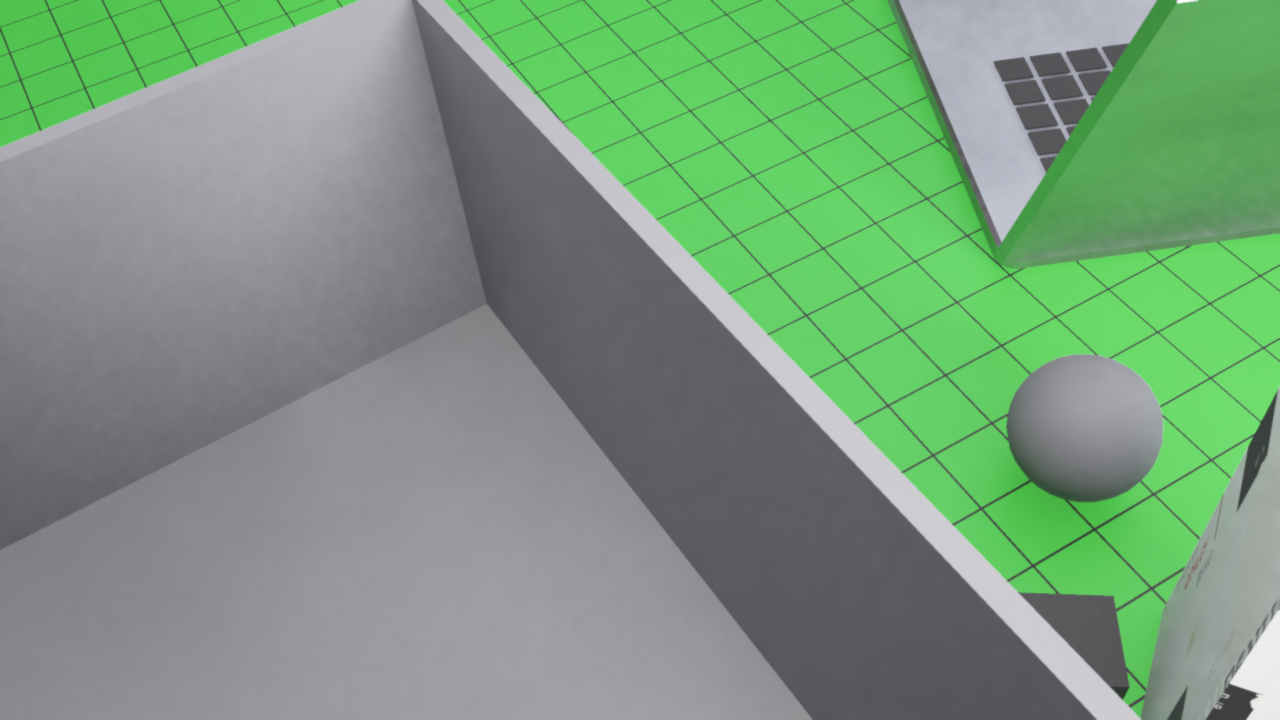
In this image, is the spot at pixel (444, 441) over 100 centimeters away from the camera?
no
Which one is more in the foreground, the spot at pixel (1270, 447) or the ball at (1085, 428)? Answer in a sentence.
The spot at pixel (1270, 447) is the nearer one.
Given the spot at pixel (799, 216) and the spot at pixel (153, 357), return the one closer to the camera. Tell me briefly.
Should be the spot at pixel (153, 357).
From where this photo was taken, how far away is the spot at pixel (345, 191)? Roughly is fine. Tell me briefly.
Maybe 49 centimeters.
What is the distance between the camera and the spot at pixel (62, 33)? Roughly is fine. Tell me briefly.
Around 75 centimeters.
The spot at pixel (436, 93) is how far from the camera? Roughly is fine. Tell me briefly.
Maybe 48 centimeters.
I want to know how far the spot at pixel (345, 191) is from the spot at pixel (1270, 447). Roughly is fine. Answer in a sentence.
The distance is about 34 centimeters.
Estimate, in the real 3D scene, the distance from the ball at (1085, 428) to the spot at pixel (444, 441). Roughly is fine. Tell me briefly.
26 centimeters or so.
